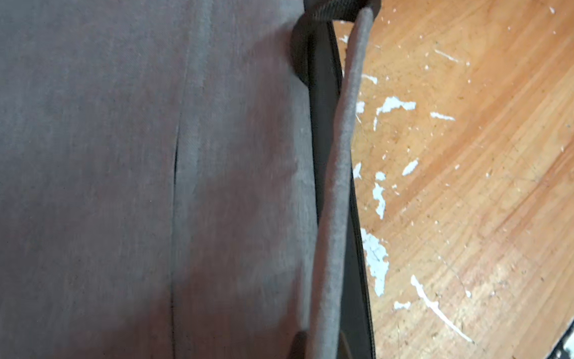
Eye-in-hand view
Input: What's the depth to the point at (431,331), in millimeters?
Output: Roughly 212 mm.
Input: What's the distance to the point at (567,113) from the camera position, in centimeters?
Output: I'd estimate 24.8 cm.
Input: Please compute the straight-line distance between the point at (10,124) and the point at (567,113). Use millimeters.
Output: Close to 365 mm.
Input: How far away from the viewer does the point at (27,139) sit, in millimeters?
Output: That's 173 mm.
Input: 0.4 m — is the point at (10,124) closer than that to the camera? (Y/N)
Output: Y
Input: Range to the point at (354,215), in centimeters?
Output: It's roughly 21.9 cm from the lens.
